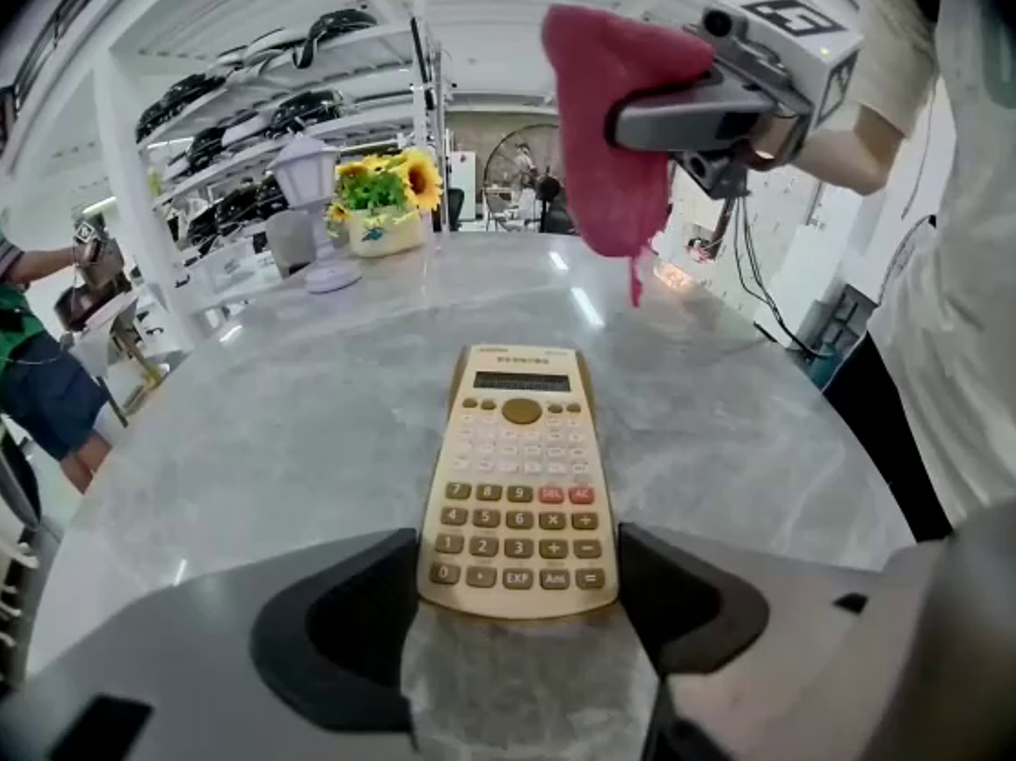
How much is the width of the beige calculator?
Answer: Approx. 72 mm
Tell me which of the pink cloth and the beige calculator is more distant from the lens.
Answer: The pink cloth
